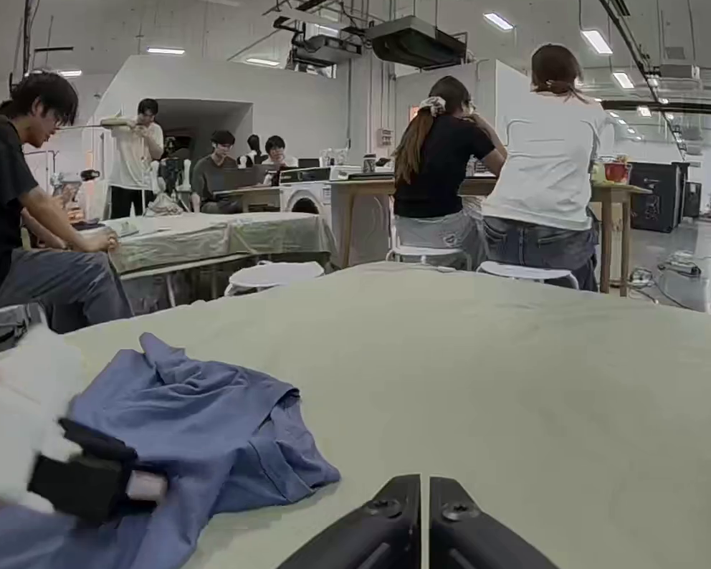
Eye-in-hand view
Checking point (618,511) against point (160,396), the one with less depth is point (618,511).
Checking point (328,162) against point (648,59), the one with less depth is point (328,162).
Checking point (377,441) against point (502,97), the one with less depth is point (377,441).
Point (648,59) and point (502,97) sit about 319 centimeters from each other.
